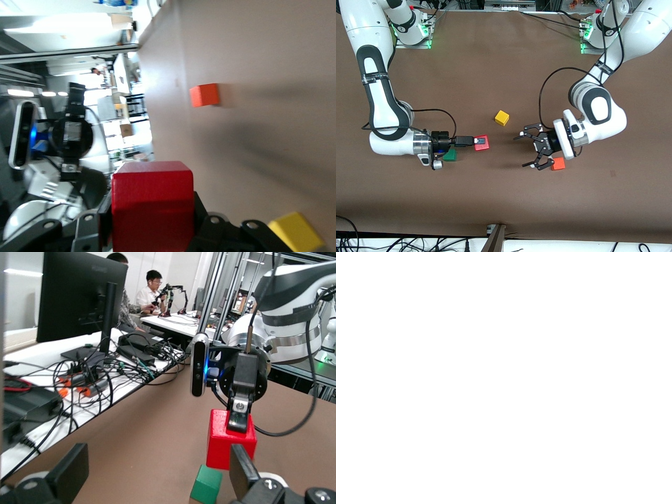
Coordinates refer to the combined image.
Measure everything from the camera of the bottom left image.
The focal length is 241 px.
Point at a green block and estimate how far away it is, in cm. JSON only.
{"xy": [206, 485], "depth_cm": 46.7}
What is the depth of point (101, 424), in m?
0.64
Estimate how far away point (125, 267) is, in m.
1.16
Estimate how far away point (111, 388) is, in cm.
77.8
